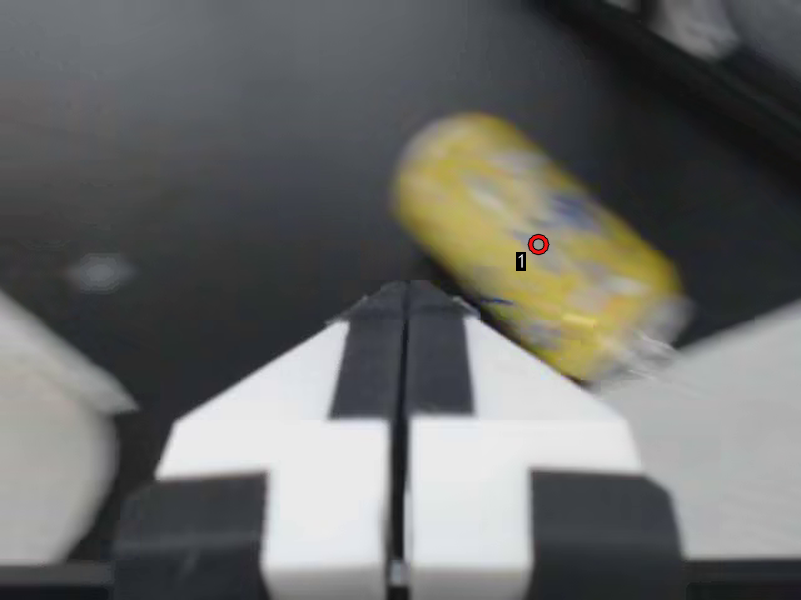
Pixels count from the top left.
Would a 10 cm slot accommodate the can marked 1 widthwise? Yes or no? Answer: yes
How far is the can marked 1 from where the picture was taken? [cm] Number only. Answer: 31.4
